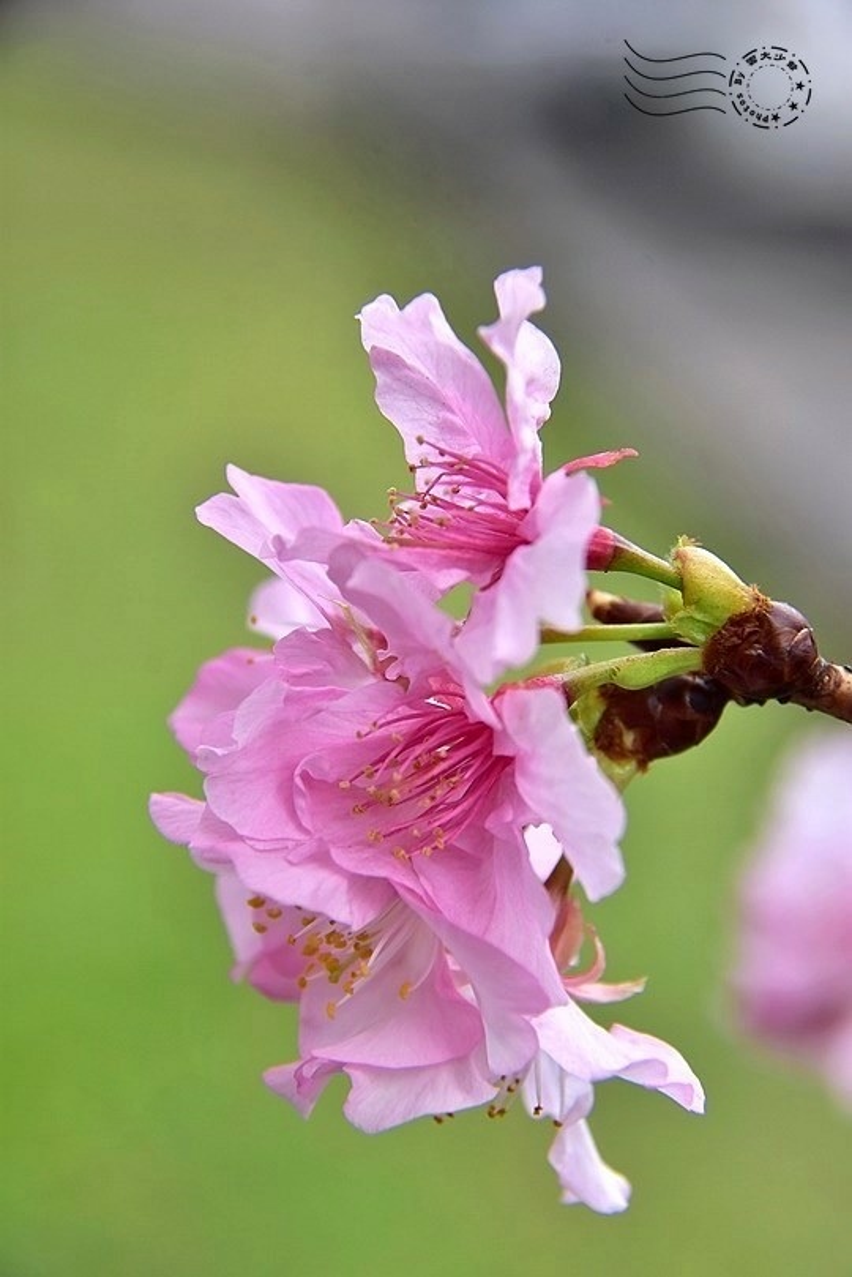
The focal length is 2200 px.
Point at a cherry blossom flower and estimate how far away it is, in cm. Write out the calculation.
Pixel: (393, 786)
Endpoints: (227, 654), (554, 985)
Size in pixels = √((554 − 227)² + (985 − 654)²) = 465 px
Physical size ≈ 3.5 cm
Depth = focal length × physical size / size in pixels = 2200 × 3.5 / 465 = 16.6 cm
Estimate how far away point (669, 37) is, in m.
0.200
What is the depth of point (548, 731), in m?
0.151
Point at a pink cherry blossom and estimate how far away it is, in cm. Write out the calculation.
Pixel: (440, 1031)
Endpoints: (232, 941), (701, 1107)
Size in pixels = √((701 − 232)² + (1107 − 941)²) = 498 px
Physical size ≈ 3.8 cm
Depth = focal length × physical size / size in pixels = 2200 × 3.8 / 498 = 16.8 cm
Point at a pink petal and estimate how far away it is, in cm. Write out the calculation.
Pixel: (524, 371)
Endpoints: (518, 270), (527, 501)
Size in pixels = √((527 − 518)² + (501 − 270)²) = 231 px
Physical size ≈ 1.7 cm
Depth = focal length × physical size / size in pixels = 2200 × 1.7 / 231 = 16.2 cm
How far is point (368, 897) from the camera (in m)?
0.163
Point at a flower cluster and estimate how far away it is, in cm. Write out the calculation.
Pixel: (423, 761)
Endpoints: (392, 300), (442, 1115)
Size in pixels = √((442 − 392)² + (1115 − 300)²) = 817 px
Physical size ≈ 6.2 cm
Depth = focal length × physical size / size in pixels = 2200 × 6.2 / 817 = 16.7 cm
